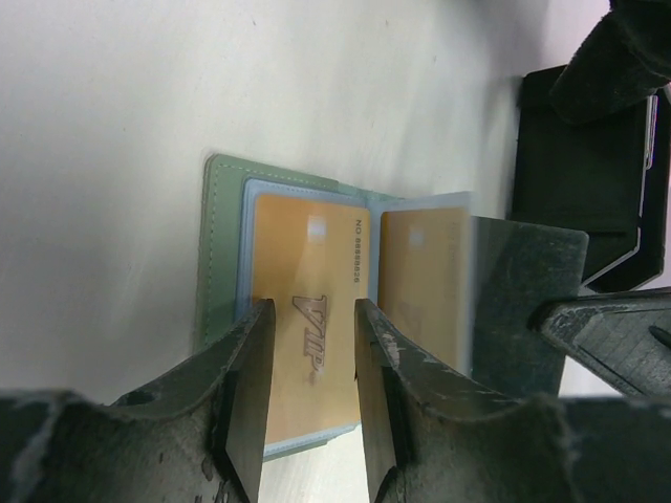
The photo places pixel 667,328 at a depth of 15.7 cm.
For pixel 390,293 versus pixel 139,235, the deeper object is pixel 390,293.
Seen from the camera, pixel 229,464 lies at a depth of 7.2 cm.
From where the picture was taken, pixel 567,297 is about 16.4 cm away.
